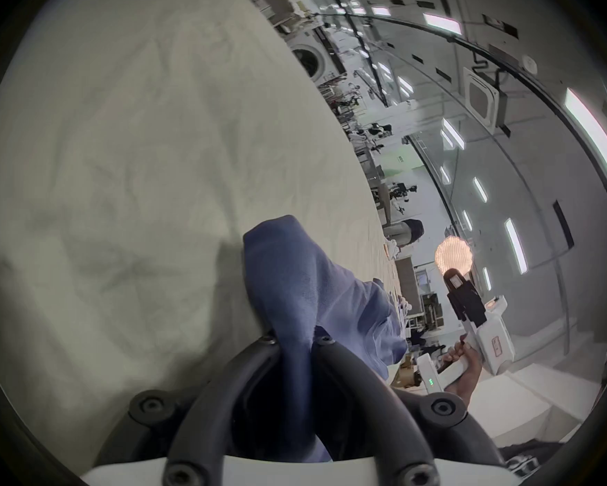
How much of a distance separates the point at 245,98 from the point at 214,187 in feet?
0.37

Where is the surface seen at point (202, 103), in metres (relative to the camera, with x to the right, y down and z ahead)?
(-0.066, -0.091, 0.096)

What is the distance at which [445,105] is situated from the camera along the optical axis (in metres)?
4.82

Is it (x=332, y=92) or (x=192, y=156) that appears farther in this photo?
(x=332, y=92)

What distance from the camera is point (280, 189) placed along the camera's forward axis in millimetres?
169

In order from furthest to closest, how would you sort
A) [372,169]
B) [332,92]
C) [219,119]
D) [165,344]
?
[332,92] > [372,169] > [219,119] > [165,344]

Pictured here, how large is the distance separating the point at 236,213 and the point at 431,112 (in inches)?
336.27

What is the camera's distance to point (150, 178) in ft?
0.22

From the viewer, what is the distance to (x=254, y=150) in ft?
0.46

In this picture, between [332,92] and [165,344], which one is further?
[332,92]

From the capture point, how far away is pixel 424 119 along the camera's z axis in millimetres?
5535

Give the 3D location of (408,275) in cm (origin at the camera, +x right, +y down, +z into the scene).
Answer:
(204.1, 63.0, 342.1)

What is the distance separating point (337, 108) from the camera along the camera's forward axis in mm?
6994

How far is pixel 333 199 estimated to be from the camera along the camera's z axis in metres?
0.33

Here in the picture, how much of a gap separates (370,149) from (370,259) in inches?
218.03

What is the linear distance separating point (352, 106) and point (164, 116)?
29.562 ft

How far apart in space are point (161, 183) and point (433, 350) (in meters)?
8.65

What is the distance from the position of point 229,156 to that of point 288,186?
77 mm

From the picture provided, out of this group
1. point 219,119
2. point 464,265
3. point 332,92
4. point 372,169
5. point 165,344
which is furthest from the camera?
point 332,92

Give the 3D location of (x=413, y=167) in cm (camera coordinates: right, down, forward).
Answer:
(316.1, -217.3, 480.4)

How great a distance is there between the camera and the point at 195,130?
9.0 centimetres

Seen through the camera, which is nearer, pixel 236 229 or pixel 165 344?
pixel 165 344

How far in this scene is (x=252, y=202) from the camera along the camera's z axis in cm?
13.0
